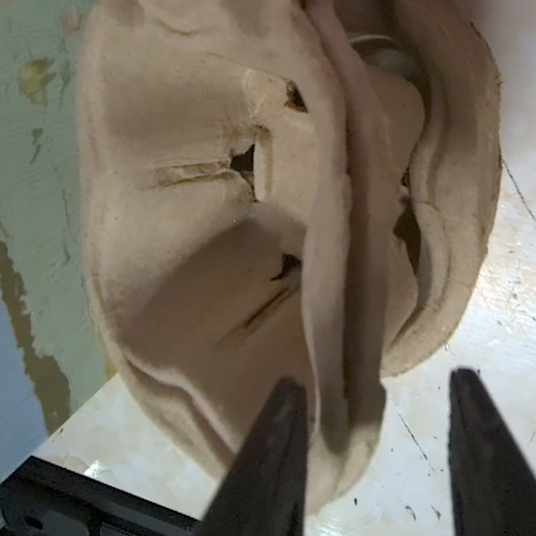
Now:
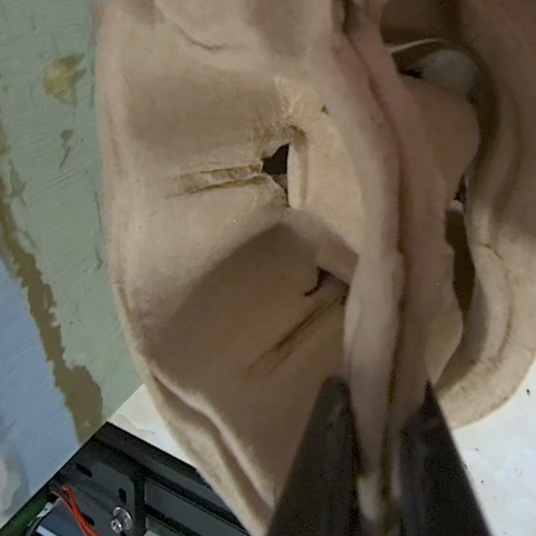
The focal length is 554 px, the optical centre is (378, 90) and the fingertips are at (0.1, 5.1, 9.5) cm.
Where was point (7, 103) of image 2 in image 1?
out of view
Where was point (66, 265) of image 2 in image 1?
[36, 256]
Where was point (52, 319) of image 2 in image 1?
[22, 307]
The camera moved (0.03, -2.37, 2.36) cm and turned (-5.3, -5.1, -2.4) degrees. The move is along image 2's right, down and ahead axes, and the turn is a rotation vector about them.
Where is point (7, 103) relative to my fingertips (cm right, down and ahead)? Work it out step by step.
Match in image 1: out of view, so can't triangulate
Estimated depth ≈ 16.9 cm
Right of the camera = (x − centre x) × depth / focal length = (7 − 378) × 16.9 / 554 = -11.3 cm
Down from the camera = (y − centre y) × depth / focal length = (103 − 90) × 16.9 / 554 = 0.4 cm
From the fingertips = (right, down, depth) − fingertips = (-11.3, 0.4, 16.9) − (0.1, 5.1, 9.5) = (-11.4, -4.7, 7.4) cm
Between the fingers? no
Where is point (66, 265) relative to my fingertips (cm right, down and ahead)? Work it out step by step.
Match in image 1: (36, 256)
Lens distortion: small
With the camera's turn undone = (36, 256) rotated by (5.3, 5.1, 2.4) degrees = (102, 183)
Parallax in y = 183 − 265 = -82 px
Pixels from centre = 183 − 90 = 93 px
Depth = (focal length × move down − pixels from centre × move ahead) / parallax = (554 × (-2.37) − 93 × 2.36) / (-82) = (-1312.98 − 219.48) / (-82) = -1532.46 / (-82) = 18.7 cm
Right of the camera ≈ -10.5 cm
Down from the camera ≈ 5.5 cm
From the fingertips = (right, down, depth) − fingertips = (-10.5, 5.5, 18.7) − (0.1, 5.1, 9.5) = (-10.6, 0.4, 9.2) cm
Between the fingers? no
